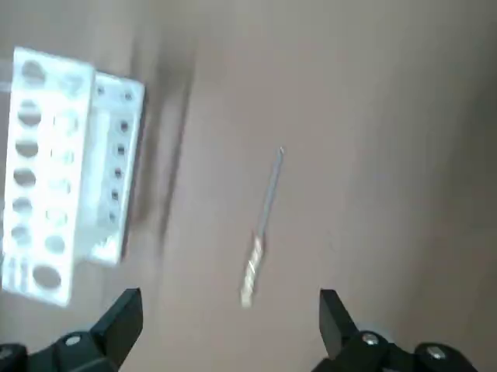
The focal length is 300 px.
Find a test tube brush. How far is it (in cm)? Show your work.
Position in the image: (262, 228)
Edge pixels: (243, 307), (281, 147)
Span in pixels = √((281 - 243)² + (307 - 147)²) = 164 px
Real span ≈ 20.0 cm
Distance = focal length · real span / span in pixels = 300 · 20.0 / 164 = 36.6 cm
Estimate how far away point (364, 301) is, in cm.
35.1
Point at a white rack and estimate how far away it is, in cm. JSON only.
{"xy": [62, 167], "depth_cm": 26.2}
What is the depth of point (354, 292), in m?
0.350
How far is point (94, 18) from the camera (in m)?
0.327
